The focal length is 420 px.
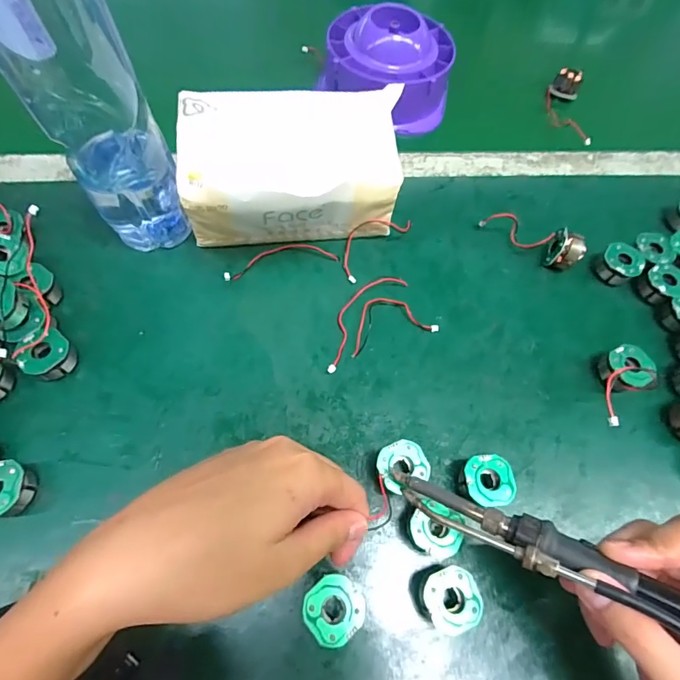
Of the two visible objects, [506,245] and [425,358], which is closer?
[425,358]

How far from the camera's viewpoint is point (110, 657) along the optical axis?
0.177m

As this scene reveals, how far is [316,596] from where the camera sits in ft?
0.729

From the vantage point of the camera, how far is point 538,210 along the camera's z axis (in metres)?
0.387

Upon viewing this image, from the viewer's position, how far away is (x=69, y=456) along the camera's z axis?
0.870 ft

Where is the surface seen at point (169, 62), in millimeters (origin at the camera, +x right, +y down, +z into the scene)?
(-244, -396, 594)

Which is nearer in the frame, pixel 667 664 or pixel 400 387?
pixel 667 664

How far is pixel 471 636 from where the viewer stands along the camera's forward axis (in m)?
0.238

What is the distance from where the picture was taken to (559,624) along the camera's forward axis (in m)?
0.241

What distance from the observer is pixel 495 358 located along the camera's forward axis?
1.032 feet

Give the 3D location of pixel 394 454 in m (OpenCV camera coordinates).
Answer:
(0.034, 0.071, 0.258)

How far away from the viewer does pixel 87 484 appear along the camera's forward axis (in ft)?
0.852

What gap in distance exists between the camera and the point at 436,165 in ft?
1.327

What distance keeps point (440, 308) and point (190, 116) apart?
9.02 inches

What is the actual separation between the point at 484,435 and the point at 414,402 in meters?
0.052

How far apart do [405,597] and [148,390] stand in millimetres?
212

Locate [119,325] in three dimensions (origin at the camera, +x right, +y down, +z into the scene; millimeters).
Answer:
(-165, -11, 310)

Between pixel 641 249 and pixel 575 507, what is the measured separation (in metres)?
0.225

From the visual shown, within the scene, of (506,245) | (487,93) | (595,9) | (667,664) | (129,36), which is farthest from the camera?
(487,93)

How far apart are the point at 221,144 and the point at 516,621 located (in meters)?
0.357

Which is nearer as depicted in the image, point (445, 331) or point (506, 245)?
point (445, 331)

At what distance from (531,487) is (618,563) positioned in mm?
92

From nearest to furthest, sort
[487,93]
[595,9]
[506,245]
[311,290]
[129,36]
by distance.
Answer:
1. [311,290]
2. [506,245]
3. [129,36]
4. [595,9]
5. [487,93]
